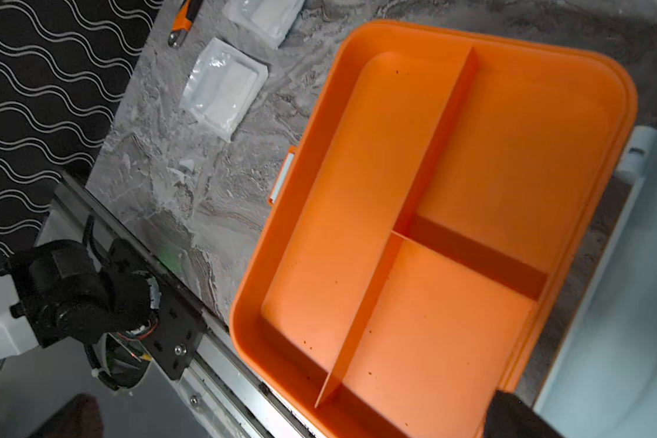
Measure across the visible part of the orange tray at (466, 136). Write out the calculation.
True span ≈ 21.8 cm
Edge pixels: (329, 437), (507, 39)
Apparent span = √((507 - 329)² + (437 - 39)²) = 436 px
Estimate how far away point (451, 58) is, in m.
0.234
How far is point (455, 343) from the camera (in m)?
0.211
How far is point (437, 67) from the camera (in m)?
0.245
